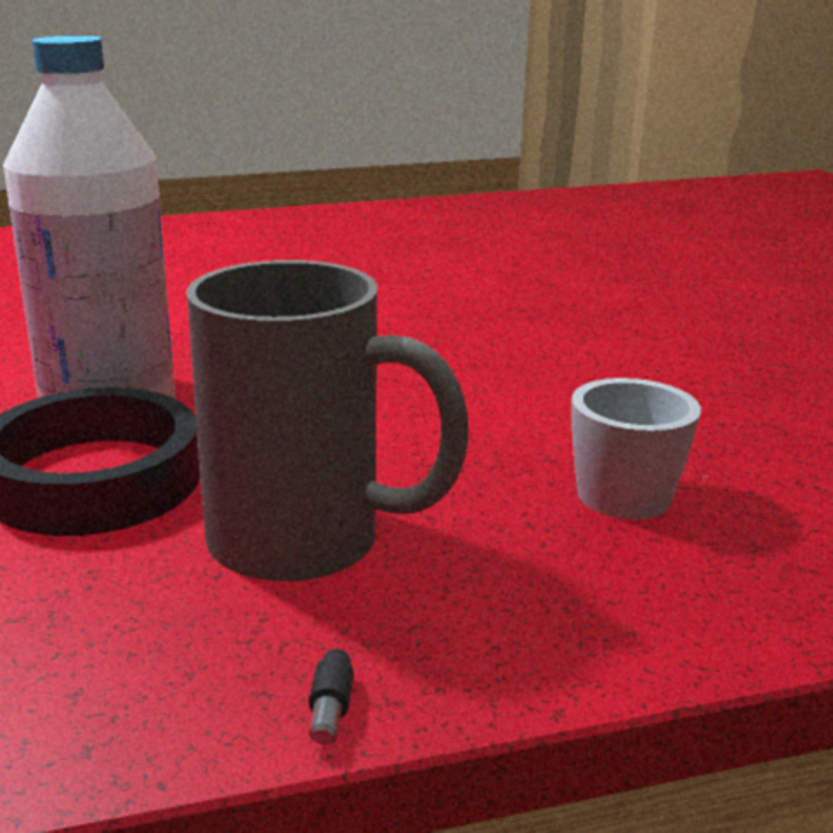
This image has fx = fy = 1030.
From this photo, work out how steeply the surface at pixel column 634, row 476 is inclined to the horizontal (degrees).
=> 81
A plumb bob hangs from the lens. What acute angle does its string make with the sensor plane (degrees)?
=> 25
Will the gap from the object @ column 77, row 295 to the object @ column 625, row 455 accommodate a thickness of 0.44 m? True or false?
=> false
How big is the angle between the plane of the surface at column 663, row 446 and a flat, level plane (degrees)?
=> 85
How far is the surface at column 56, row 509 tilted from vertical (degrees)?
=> 0
